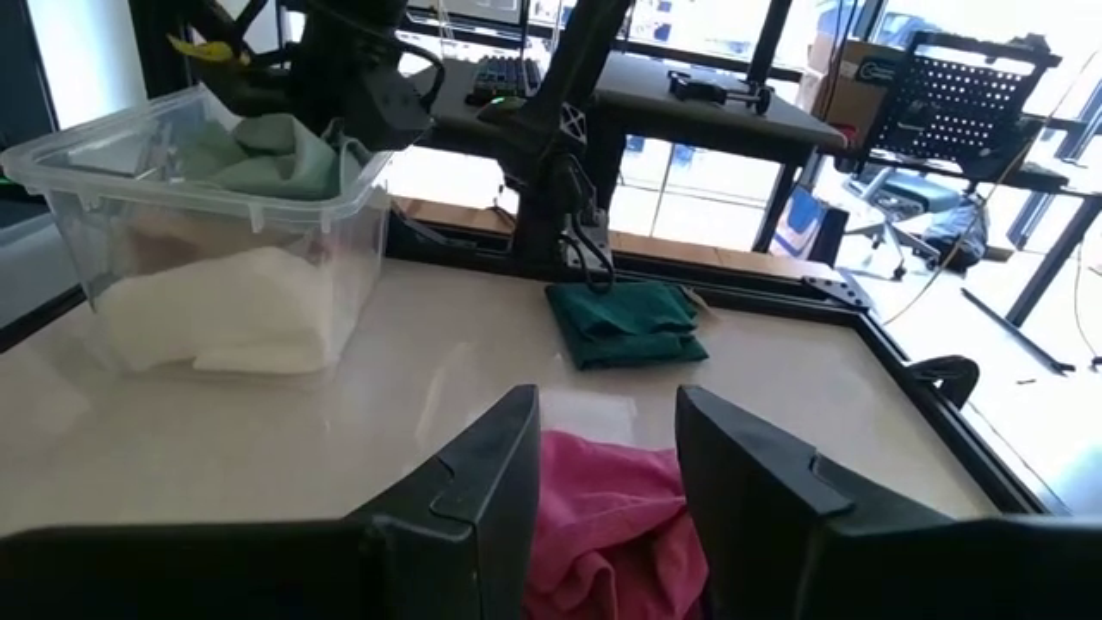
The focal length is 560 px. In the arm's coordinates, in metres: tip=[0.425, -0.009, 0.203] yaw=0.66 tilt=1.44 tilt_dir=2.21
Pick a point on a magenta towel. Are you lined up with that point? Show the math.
Magenta towel: at (617, 567)
Where the gripper would land if lowered straight down: below the image
Gap right in the image ≈ 0.041 m
Gap up in the image ≈ 0.079 m
Image right, in the arm's axes = (cos(yaw), sin(yaw)) = (cos(0.66), sin(0.66)) = (0.790, 0.613)
Image up, in the arm's axes = (-sin(yaw), cos(yaw)) = (-0.613, 0.790)
Move = gap right × image right + gap up × image up = 0.041 × (0.790, 0.613) + 0.079 × (-0.613, 0.790) = (-0.016, 0.088) m
Target = tip + move = (0.425, -0.009) + (-0.016, 0.088) = (0.409, 0.079) m
Length of the move = √((-0.016)² + 0.088²) = 0.089 m
Lined up (within 0.02 m)? 0.089 ≥ 0.02, so no
